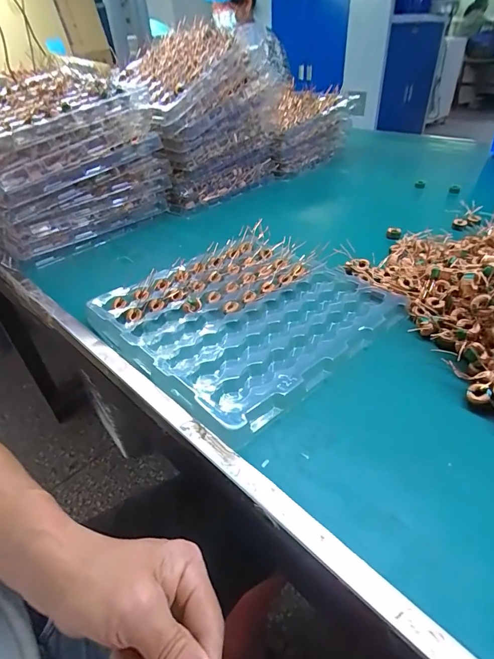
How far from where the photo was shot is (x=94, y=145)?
2.036 feet

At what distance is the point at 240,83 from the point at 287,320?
585mm

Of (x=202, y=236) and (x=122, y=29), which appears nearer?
(x=202, y=236)

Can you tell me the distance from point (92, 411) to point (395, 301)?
3.443 ft

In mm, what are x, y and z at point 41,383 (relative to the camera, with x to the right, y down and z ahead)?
(-649, 172, 1179)

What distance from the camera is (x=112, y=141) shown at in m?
0.629

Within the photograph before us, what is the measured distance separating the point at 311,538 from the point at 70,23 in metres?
2.446

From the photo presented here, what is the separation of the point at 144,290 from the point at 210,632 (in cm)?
36.9

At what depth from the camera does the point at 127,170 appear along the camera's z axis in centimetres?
65.7

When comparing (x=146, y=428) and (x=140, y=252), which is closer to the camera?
(x=140, y=252)

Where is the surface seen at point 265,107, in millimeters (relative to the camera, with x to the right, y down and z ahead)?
(40, -491, 822)

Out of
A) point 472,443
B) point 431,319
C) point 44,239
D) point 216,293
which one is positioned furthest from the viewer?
point 44,239

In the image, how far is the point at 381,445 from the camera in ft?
1.185

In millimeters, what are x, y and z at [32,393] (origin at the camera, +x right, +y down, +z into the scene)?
(-809, 239, 1403)

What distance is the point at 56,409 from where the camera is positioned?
120.2cm

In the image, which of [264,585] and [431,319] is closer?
[431,319]

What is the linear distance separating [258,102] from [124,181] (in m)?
0.362

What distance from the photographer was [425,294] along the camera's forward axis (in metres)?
0.444

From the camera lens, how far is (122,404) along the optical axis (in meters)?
1.018

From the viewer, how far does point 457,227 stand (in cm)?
64.1

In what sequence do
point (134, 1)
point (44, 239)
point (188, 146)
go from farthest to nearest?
point (134, 1) > point (188, 146) > point (44, 239)

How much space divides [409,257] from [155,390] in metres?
0.380

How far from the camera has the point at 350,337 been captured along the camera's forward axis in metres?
0.393
